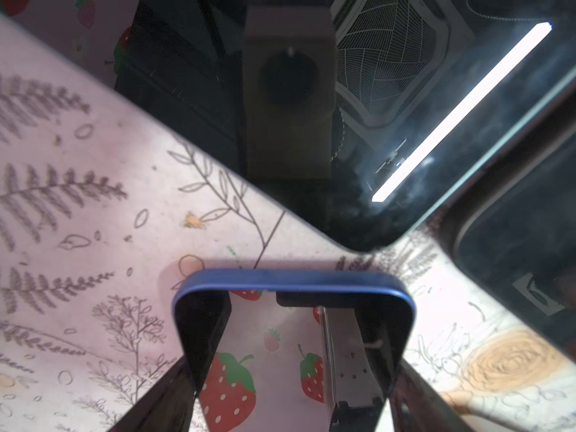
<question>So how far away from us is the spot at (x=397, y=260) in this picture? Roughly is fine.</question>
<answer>0.07 meters</answer>
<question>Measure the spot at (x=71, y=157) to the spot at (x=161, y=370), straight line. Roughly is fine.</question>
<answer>0.08 meters</answer>
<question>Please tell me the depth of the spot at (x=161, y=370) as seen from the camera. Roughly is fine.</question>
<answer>0.10 meters</answer>
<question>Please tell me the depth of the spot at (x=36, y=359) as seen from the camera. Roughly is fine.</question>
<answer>0.10 meters</answer>
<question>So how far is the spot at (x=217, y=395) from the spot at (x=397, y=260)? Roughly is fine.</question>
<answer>0.09 meters</answer>
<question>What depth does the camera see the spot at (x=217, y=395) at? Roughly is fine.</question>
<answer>0.10 meters</answer>
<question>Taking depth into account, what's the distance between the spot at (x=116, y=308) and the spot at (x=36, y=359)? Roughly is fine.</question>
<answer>0.05 meters</answer>
